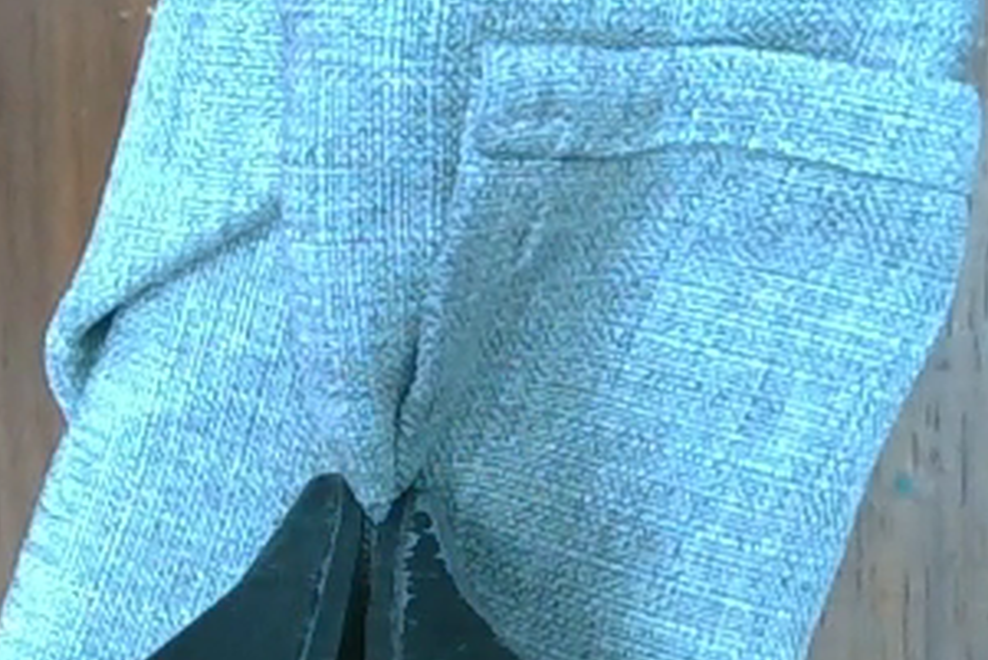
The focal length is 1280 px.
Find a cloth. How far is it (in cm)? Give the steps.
Position in the image: (539, 182)
Opposite edges: (91, 248), (868, 468)
Apparent span = √((868 − 91)² + (468 − 248)²) = 808 px
True span ≈ 9.0 cm
Depth = focal length × true span / apparent span = 1280 × 9.0 / 808 = 14.3 cm
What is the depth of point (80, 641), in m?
0.152
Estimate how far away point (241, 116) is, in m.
0.142
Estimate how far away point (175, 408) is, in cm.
15.0
